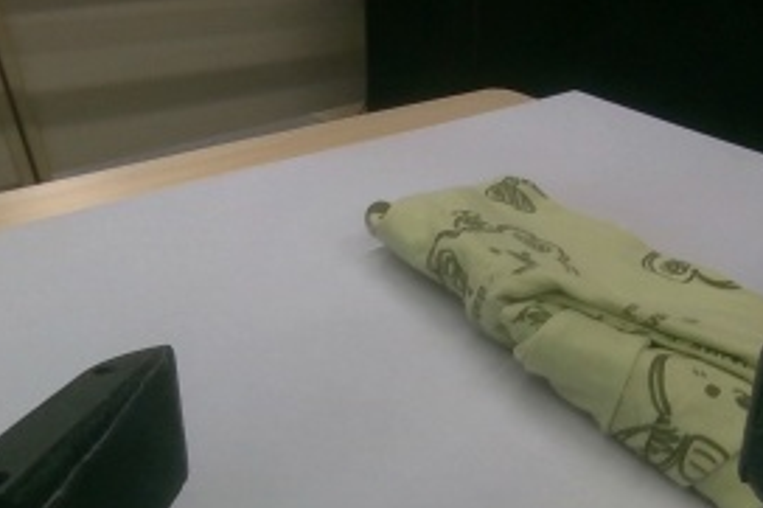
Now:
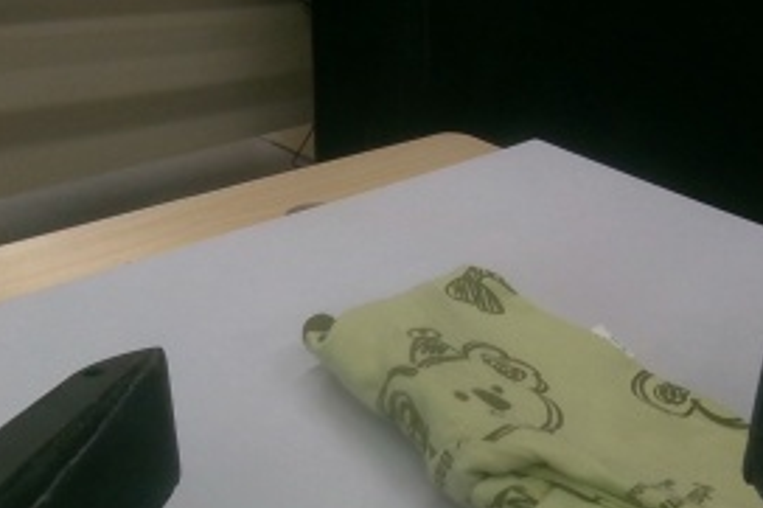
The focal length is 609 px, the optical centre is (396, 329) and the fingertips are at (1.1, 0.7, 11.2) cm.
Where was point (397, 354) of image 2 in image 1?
[443, 224]
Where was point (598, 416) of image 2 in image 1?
[610, 277]
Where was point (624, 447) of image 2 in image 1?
[628, 295]
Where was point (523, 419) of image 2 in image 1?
[545, 270]
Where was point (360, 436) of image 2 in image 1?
[412, 295]
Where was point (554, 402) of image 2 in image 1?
[572, 266]
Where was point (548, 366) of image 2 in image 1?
[570, 246]
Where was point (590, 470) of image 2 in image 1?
[595, 294]
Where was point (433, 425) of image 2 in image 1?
[471, 269]
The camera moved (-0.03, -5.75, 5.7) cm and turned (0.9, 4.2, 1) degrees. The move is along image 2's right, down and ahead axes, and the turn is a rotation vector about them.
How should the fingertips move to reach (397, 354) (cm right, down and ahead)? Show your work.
In image 1: (443, 224)
Lens distortion: small
Without the rotation = (443, 224) rotated by (-0.9, -4.2, -1) degrees = (396, 234)
Shift in y = 234 - 354 = -120 px
Pixels from centre = 234 - 329 = -95 px
Depth = (focal length * move down - pixels from centre * move ahead) / shift = (609 * (-5.75) - (-95) * 5.7) / (-120) = (-3501.75 - (-541.5)) / (-120) = -2960.25 / (-120) = 24.7 cm
Right of the camera = (x - centre x) * depth / focal length = (397 - 396) * 24.7 / 609 = 0.0 cm
Down from the camera = (y - centre y) * depth / focal length = (354 - 329) * 24.7 / 609 = 1.0 cm
From the fingertips = (right, down, depth) - fingertips = (0.0, 1.0, 24.7) - (1.1, 0.7, 11.2) = (-1.1, 0.3, 13.5) cm
Between the fingers? no
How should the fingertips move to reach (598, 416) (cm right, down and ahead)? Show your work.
In image 1: (610, 277)
Lens distortion: small
Without the rotation = (610, 277) rotated by (-0.9, -4.2, -1) degrees = (560, 284)
Shift in y = 284 - 416 = -132 px
Pixels from centre = 284 - 329 = -45 px
Depth = (focal length * move down - pixels from centre * move ahead) / shift = (609 * (-5.75) - (-45) * 5.7) / (-132) = (-3501.75 - (-256.5)) / (-132) = -3245.25 / (-132) = 24.6 cm
Right of the camera = (x - centre x) * depth / focal length = (598 - 396) * 24.6 / 609 = 8.2 cm
Down from the camera = (y - centre y) * depth / focal length = (416 - 329) * 24.6 / 609 = 3.5 cm
From the fingertips = (right, down, depth) - fingertips = (8.2, 3.5, 24.6) - (1.1, 0.7, 11.2) = (7.1, 2.8, 13.4) cm
Between the fingers? no
